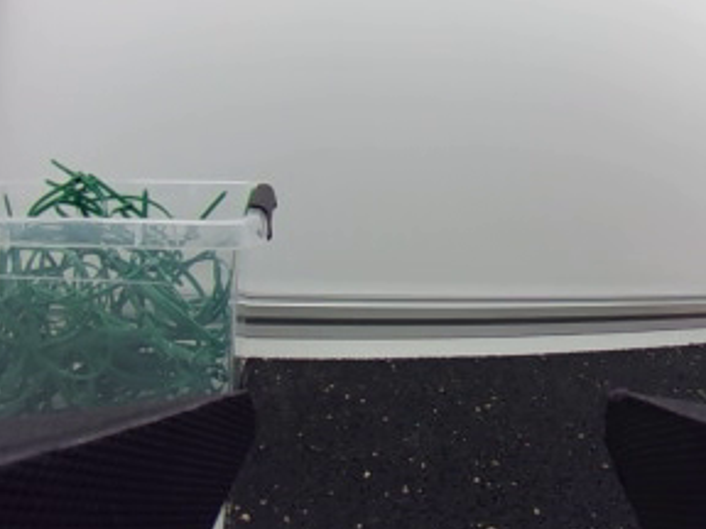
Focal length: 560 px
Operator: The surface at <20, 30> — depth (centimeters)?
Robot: 52.8 centimeters
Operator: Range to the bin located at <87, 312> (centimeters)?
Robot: 32.2 centimeters
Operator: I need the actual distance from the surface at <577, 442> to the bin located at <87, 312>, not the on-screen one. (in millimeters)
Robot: 360 millimeters
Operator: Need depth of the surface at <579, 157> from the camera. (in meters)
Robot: 0.637 meters
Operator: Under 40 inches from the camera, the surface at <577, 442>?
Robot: yes
